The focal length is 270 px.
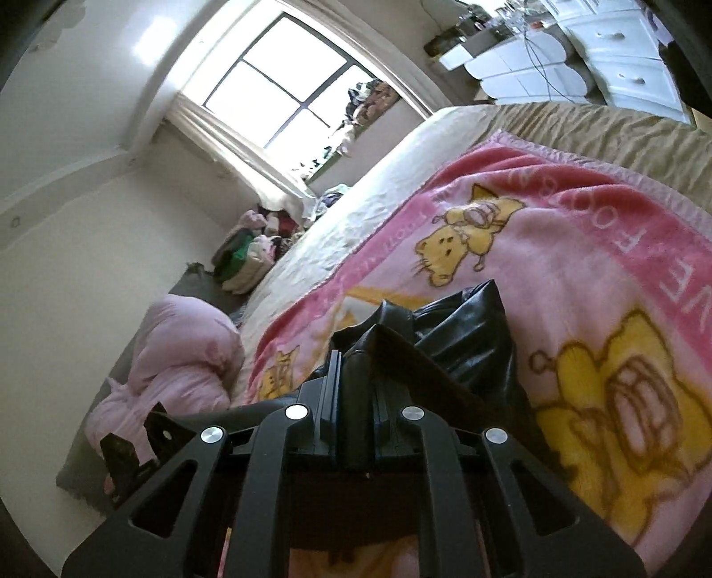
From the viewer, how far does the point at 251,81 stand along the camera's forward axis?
244.6cm

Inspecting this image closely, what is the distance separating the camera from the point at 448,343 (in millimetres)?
277

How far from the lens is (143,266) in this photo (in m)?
1.916

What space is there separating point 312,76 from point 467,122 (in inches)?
107.76

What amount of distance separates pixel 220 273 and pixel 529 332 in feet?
7.858

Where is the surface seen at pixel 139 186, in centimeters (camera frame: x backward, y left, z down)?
(-223.2, 243.7, -120.7)

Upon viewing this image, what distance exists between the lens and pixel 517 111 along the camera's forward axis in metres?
0.540

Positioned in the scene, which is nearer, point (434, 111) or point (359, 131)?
point (434, 111)

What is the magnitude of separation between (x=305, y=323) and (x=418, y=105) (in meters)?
2.440

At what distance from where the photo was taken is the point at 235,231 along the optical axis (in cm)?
227.9

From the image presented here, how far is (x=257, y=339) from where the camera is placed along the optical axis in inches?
45.36

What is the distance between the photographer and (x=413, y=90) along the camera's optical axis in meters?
2.009

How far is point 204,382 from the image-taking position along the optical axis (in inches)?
34.12

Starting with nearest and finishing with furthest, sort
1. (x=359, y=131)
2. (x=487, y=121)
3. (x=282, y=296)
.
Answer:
(x=487, y=121)
(x=282, y=296)
(x=359, y=131)

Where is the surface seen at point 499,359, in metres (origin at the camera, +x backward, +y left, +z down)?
(-0.222, -0.135, 0.062)

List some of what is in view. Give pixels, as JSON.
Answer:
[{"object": "bright window", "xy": [285, 94]}]

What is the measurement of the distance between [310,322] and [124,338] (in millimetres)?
1767
